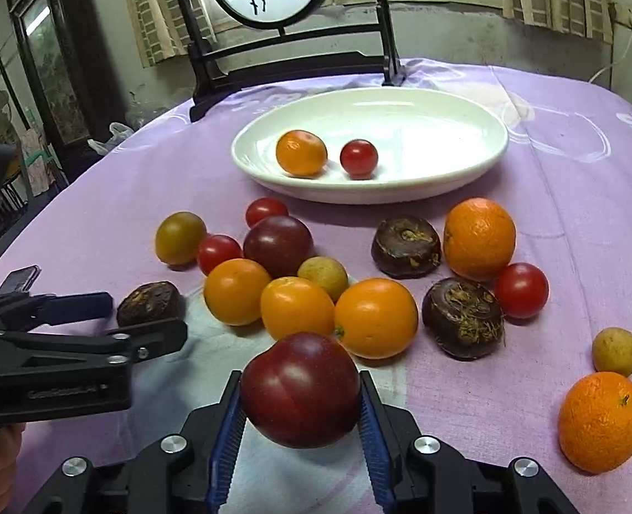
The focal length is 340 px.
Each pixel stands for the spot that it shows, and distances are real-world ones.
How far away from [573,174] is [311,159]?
238 millimetres

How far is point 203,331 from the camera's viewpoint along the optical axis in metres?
0.191

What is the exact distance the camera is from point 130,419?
0.151 m

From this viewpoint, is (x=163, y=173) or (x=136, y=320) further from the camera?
(x=163, y=173)

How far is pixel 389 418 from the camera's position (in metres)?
0.085

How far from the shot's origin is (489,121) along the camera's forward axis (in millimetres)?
284

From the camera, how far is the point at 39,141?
128.6 centimetres

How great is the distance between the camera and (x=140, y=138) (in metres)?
0.519

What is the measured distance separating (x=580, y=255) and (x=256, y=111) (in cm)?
44.2

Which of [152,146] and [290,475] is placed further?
[152,146]

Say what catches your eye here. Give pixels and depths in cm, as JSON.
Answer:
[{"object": "dark red plum", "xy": [303, 391], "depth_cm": 9.3}]

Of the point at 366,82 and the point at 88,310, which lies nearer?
the point at 88,310

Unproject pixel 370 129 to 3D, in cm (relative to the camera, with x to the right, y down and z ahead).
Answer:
(6.0, -14.0, 35.2)

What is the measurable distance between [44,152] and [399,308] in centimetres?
198.9

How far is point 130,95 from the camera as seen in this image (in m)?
1.395

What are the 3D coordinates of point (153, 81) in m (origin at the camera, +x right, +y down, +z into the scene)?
(-0.733, -0.839, 1.309)

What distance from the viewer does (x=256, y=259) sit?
0.194m
